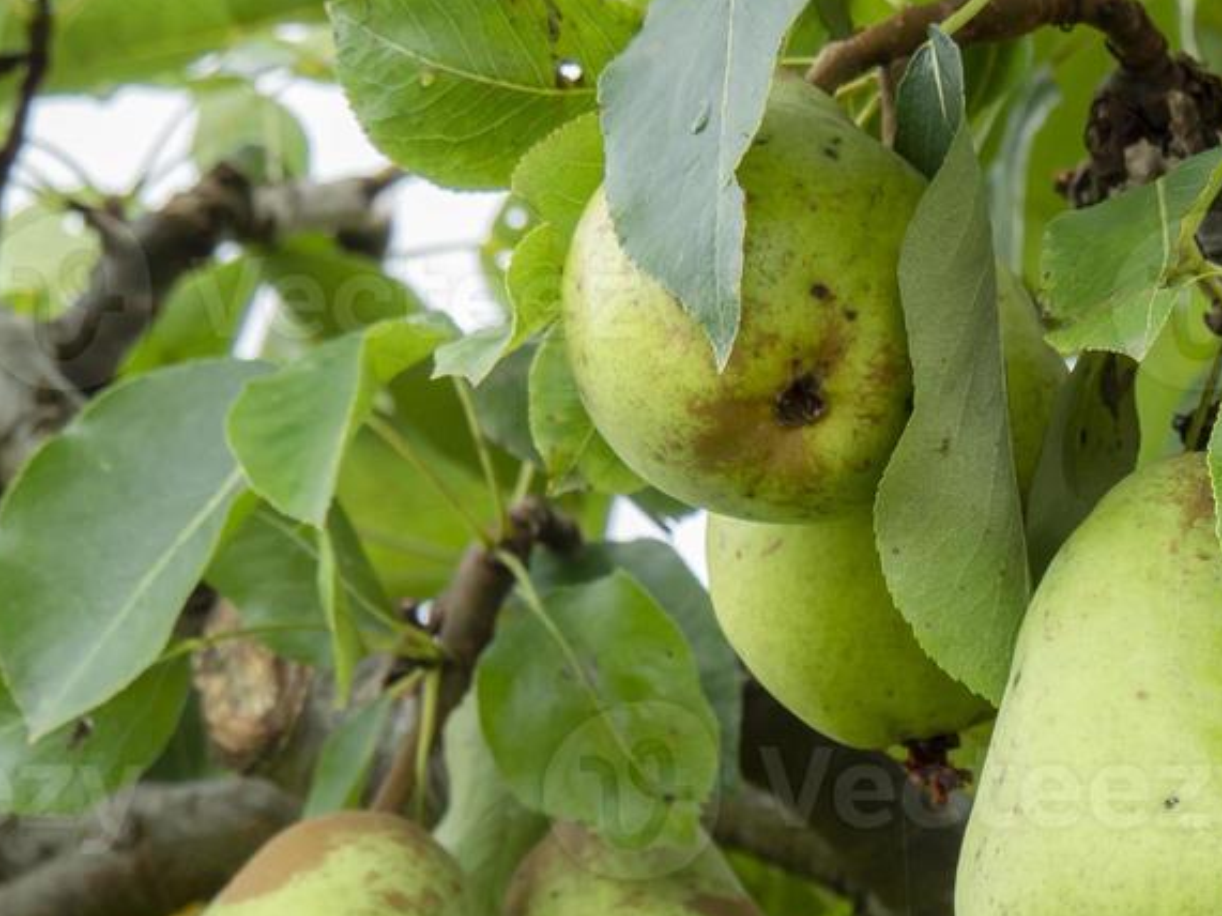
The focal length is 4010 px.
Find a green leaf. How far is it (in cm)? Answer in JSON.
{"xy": [957, 441], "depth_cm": 56.4}
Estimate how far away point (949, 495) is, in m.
0.565
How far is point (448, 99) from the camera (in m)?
0.619
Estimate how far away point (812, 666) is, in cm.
61.8
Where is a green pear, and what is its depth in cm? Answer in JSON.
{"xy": [1195, 859], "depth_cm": 51.7}
